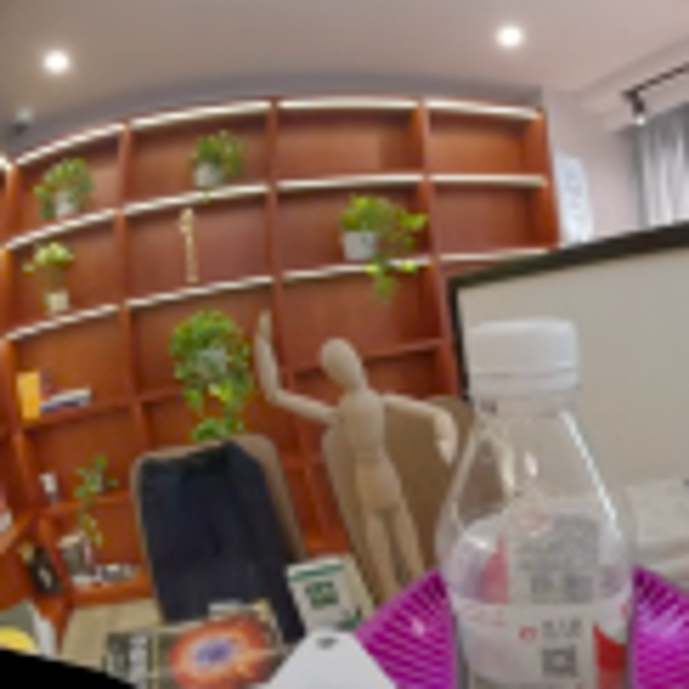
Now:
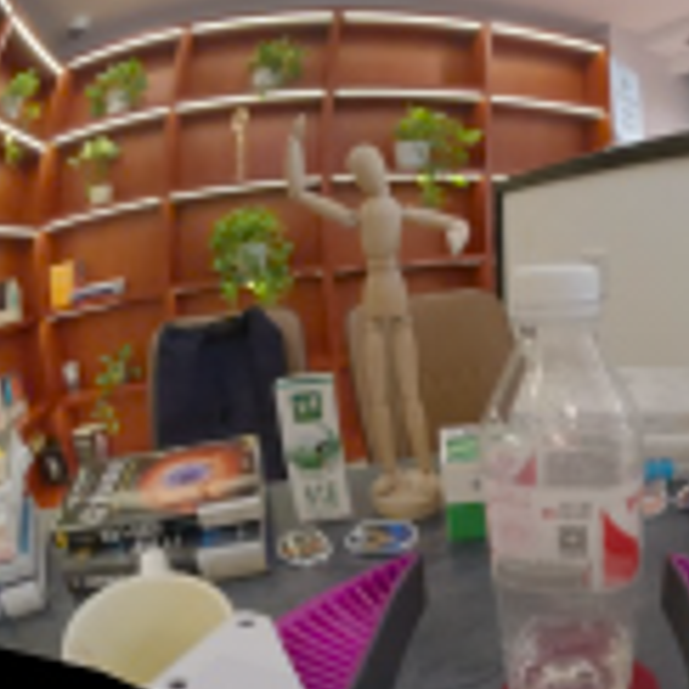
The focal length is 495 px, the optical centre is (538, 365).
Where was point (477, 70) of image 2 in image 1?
[415, 149]
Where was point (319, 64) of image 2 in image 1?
[259, 156]
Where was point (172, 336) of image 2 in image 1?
[151, 470]
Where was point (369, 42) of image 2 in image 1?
[307, 128]
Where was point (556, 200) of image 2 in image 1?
[513, 298]
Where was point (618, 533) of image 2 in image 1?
moved
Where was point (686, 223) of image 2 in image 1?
[647, 321]
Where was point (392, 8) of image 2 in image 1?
[327, 92]
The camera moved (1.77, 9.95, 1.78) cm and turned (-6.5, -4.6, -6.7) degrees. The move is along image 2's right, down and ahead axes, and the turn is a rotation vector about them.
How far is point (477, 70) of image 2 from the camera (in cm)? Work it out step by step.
Same point in image 1: (415, 149)
Lens distortion: too large to triangulate
Depth by eye: about 227.9 cm
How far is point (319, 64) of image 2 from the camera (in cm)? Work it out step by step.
Same point in image 1: (259, 156)
Lens distortion: too large to triangulate
Depth by eye: about 194.7 cm
